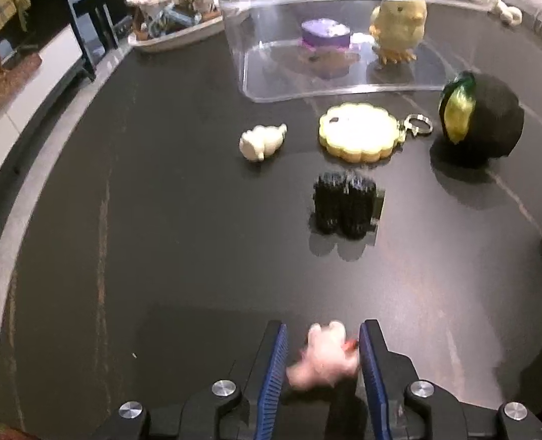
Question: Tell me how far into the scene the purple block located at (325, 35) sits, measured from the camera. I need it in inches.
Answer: About 8.1 inches from the camera.

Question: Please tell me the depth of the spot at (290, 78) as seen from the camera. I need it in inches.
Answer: Close to 9.5 inches.

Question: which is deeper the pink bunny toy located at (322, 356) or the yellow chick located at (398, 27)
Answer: The yellow chick is further away.

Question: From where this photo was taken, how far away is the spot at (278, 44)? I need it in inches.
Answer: That's 8.4 inches.

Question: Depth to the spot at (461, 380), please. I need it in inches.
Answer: It's about 4.5 inches away.

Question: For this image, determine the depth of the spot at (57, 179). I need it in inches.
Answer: About 10.3 inches.

